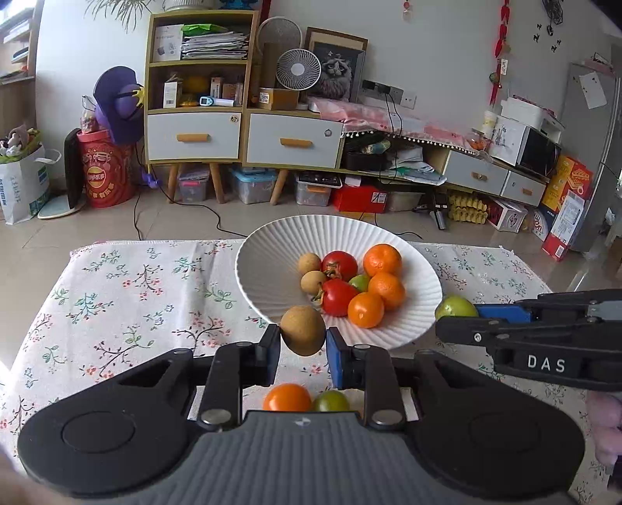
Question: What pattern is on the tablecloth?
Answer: Small flowers and leafy branches

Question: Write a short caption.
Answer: A gripper handles fruit at a table in a cluttered room.

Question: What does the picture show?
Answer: A black gripper holds a brown round fruit over a white dish of mixed produce on a cloth-covered table, with cabinets and household items behind.

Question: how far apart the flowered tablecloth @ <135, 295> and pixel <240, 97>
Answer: roughly 93.8 cm

